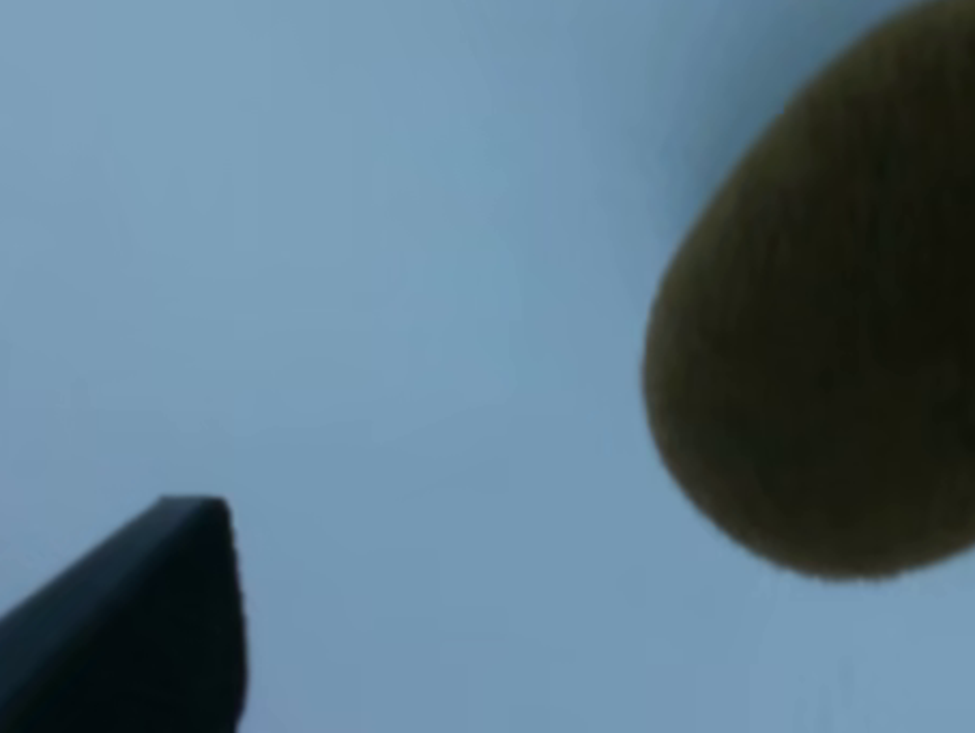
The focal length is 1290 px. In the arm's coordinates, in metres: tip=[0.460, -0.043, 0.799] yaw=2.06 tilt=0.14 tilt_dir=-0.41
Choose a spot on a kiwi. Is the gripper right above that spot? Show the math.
Kiwi: at (943, 276)
Where the gripper would land: (712, 358)
Gap right in the image ≈ 0.025 m
Gap up in the image ≈ 0.013 m
Image right, in the arm's axes = (cos(yaw), sin(yaw)) = (cos(2.06), sin(2.06)) = (-0.470, 0.883)
Image up, in the arm's axes = (-sin(yaw), cos(yaw)) = (-0.883, -0.470)
Move = gap right × image right + gap up × image up = 0.025 × (-0.470, 0.883) + 0.013 × (-0.883, -0.470) = (-0.023, 0.016) m
Target = tip + move = (0.460, -0.043) + (-0.023, 0.016) = (0.437, -0.027) m
Distance to move = √((-0.023)² + 0.016²) = 0.028 m
Lined up (within 0.02 m)? 0.028 ≥ 0.02, so no
